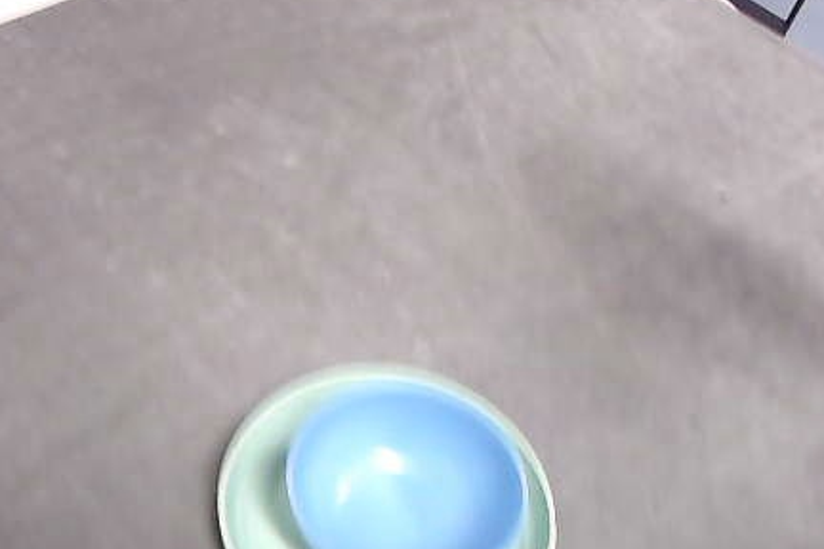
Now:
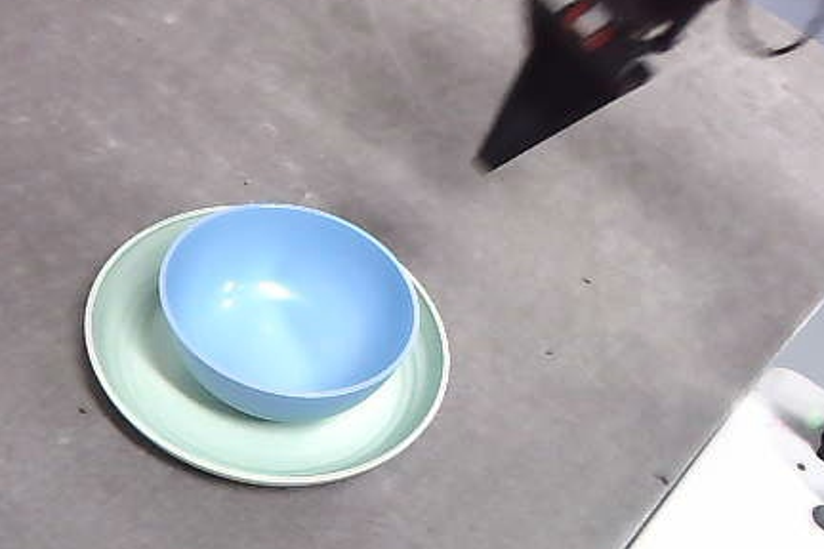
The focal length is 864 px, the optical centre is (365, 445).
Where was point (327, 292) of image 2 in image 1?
[439, 458]
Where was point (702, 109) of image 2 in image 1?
[817, 222]
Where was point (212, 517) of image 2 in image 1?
out of view
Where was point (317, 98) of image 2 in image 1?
[429, 240]
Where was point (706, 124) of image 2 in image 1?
[820, 239]
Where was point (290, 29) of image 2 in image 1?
[403, 168]
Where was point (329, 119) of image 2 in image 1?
[440, 262]
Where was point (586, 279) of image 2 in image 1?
[693, 423]
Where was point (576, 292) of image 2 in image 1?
[683, 438]
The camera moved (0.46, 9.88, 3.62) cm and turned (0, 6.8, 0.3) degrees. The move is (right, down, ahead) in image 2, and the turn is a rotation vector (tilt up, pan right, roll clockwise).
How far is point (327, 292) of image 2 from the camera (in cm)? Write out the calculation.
In image 1: (439, 458)
Lens distortion: small
Corrected for the turn = (439, 458) rotated by (0, -6.8, -0.3) degrees = (336, 458)
Parallax in y = 458 - 292 = 166 px
Pixels from centre = 458 - 445 = 13 px
Depth = (focal length * move down - pixels from centre * move ahead) / parallax = (864 * 9.88 - 13 * 3.62) / 166 = (8536.32 - 47.06) / 166 = 8489.26 / 166 = 51.1 cm
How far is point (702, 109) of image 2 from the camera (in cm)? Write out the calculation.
In image 1: (817, 222)
Lens distortion: small
Corrected for the turn = (817, 222) rotated by (0, -6.8, -0.3) degrees = (692, 232)
Parallax in y = 232 - 109 = 123 px
Pixels from centre = 232 - 445 = -213 px
Depth = (focal length * move down - pixels from centre * move ahead) / parallax = (864 * 9.88 - (-213) * 3.62) / 123 = (8536.32 - (-771.06)) / 123 = 9307.38 / 123 = 75.7 cm
